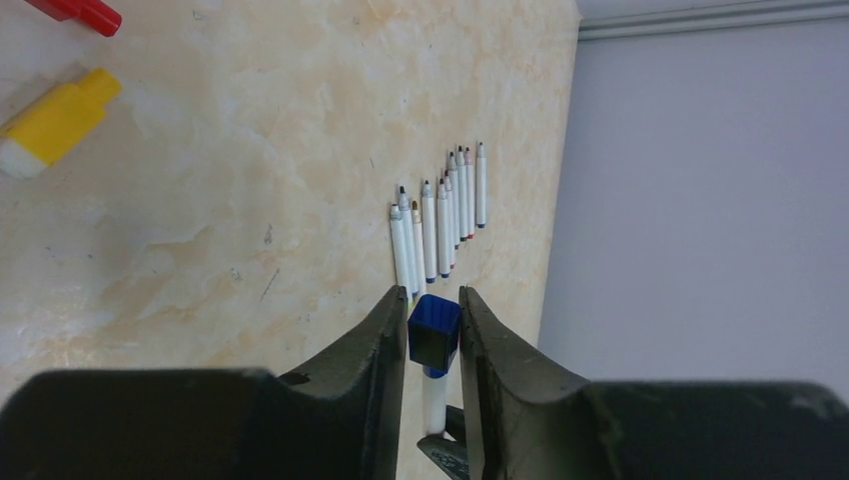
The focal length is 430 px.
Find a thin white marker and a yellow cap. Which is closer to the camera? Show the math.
Thin white marker: pixel (416, 217), depth ≈ 32.7 cm
Yellow cap: pixel (57, 120), depth ≈ 12.6 cm
Compare the depths: 12.6 < 32.7
Closer: yellow cap
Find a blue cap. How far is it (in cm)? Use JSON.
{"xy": [435, 319], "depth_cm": 13.2}
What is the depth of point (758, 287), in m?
0.65
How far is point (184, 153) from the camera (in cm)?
17.2
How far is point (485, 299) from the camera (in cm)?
49.4
